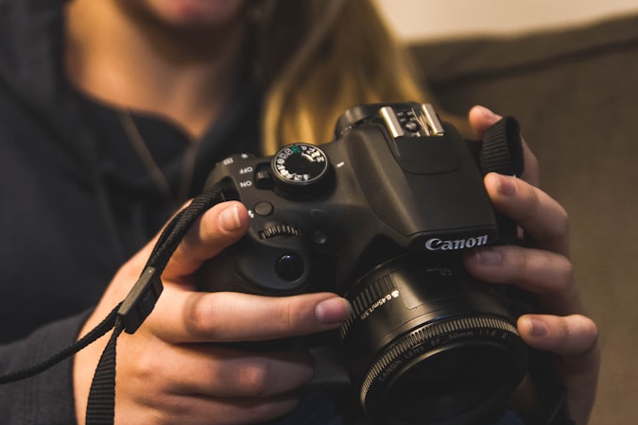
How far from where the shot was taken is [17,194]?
2.20 ft

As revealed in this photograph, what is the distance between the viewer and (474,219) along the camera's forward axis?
16.3 inches

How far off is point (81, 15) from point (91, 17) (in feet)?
0.05

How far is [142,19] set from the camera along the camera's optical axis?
0.81 m

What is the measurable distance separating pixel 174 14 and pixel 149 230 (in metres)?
0.20

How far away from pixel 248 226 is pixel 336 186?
0.06 meters

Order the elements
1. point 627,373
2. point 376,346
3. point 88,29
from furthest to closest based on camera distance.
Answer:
point 88,29
point 627,373
point 376,346

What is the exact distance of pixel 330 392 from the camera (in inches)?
20.3

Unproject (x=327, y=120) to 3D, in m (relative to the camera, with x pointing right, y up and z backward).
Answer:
(0.01, 0.09, -0.78)

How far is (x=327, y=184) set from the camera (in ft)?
1.46

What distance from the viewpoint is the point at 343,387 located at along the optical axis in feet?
1.69

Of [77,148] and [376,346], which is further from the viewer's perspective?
[77,148]

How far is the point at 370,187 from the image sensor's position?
435 mm

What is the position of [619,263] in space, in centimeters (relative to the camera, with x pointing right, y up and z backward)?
(26, -4, -72)

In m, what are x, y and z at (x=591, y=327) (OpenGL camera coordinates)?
(0.15, -0.06, -0.45)

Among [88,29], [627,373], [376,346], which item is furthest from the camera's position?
[88,29]

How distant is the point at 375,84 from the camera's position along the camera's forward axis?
83 cm

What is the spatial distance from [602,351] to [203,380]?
0.41 meters

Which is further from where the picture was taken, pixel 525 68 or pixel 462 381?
pixel 525 68

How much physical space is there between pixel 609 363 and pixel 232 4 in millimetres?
461

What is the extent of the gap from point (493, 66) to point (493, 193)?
463 millimetres

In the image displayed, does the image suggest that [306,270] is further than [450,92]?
No

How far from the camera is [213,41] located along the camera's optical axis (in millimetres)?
841
